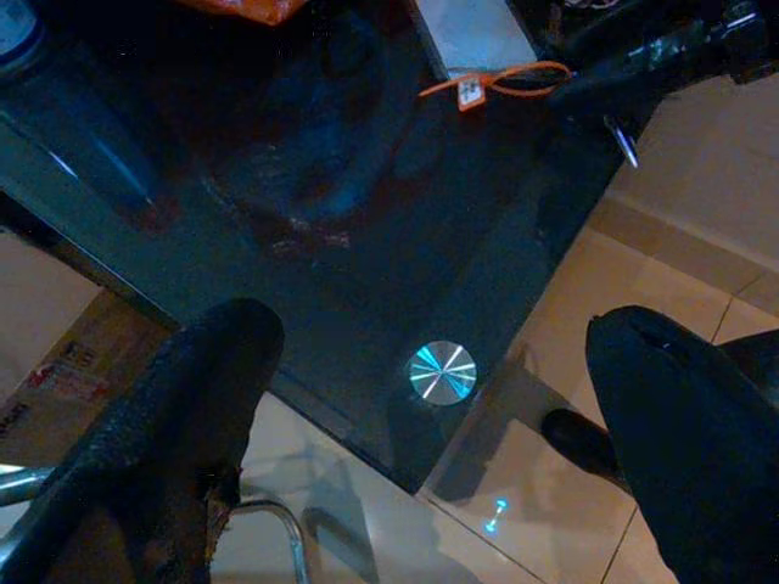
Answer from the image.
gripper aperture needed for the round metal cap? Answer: 2.9 cm, roughly.
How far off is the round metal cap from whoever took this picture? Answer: The camera is 21.1 cm from the round metal cap.
